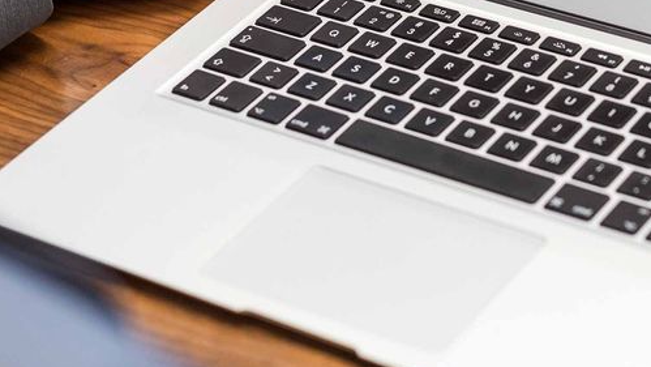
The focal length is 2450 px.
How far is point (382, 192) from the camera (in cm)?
94.9
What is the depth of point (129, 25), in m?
1.082
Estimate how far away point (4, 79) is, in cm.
104.9
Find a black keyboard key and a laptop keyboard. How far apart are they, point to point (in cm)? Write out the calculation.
Black keyboard key: at (446, 162), depth ≈ 95.6 cm
Laptop keyboard: at (545, 122), depth ≈ 97.0 cm
Difference across the image ≈ 4.2 cm
Depth difference = 97.0 - 95.6 = 1.4 cm
Total distance = √(difference across the image² + depth difference²) = √(4.2² + 1.4²) = 4.4 cm
